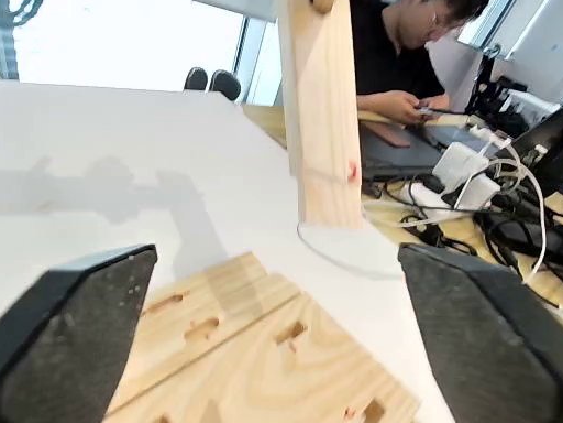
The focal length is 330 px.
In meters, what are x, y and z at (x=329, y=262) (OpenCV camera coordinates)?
(0.059, 0.064, 0.410)

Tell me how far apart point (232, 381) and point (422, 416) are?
181 mm

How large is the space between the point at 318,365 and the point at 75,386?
0.24 meters

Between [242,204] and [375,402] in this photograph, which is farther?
[242,204]

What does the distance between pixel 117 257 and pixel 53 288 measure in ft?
0.06

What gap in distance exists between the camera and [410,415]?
10.22 inches

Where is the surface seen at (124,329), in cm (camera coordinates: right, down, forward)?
(-3.8, 2.9, 7.9)

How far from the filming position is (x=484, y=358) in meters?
0.06

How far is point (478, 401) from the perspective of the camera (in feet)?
0.21

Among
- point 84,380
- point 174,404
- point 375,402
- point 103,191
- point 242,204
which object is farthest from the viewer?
point 242,204

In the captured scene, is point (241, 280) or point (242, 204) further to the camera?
point (242, 204)

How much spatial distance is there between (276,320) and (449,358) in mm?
232

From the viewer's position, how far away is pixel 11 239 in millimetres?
295

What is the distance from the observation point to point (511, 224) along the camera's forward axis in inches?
25.35

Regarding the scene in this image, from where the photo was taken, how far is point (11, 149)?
0.39 metres

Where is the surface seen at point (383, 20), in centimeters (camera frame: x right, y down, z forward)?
(31.4, -58.9, 107.7)

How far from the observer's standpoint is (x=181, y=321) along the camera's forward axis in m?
0.26

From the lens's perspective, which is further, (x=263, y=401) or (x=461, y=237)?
(x=461, y=237)

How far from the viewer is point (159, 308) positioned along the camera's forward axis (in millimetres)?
267

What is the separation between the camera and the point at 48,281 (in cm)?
6.7

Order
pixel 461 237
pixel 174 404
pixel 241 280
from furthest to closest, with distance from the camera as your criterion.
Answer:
pixel 461 237 > pixel 241 280 > pixel 174 404

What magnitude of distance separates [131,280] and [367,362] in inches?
10.18

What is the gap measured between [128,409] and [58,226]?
20.2 cm
